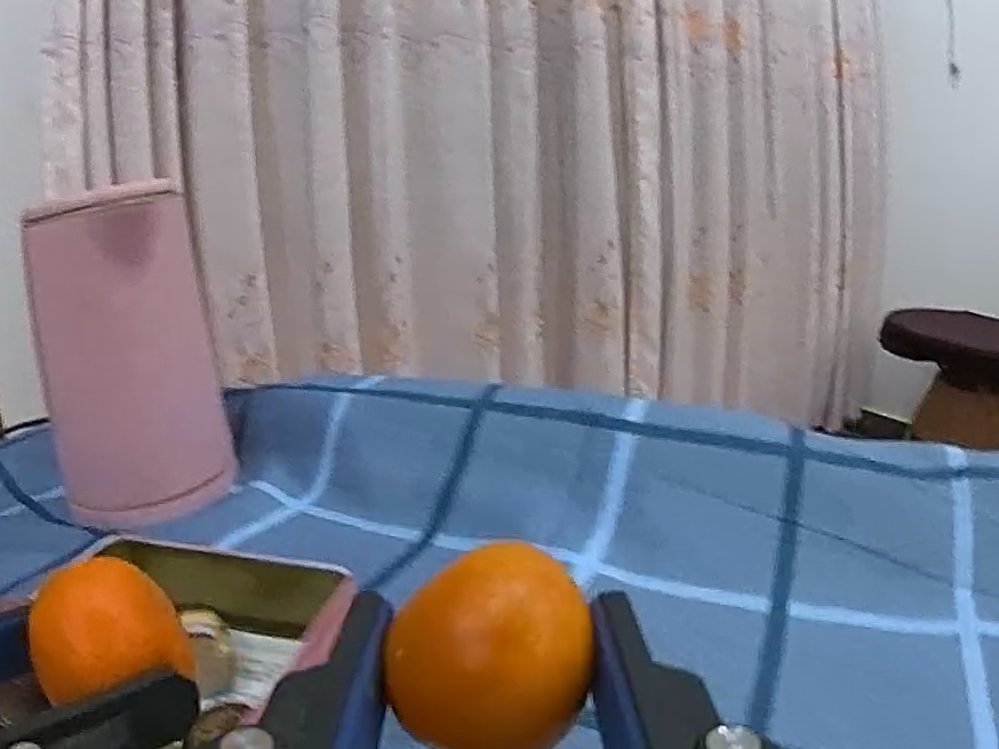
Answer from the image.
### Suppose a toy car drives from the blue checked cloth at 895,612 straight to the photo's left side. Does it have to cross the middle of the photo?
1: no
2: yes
2

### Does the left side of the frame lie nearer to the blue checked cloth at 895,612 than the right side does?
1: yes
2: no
2

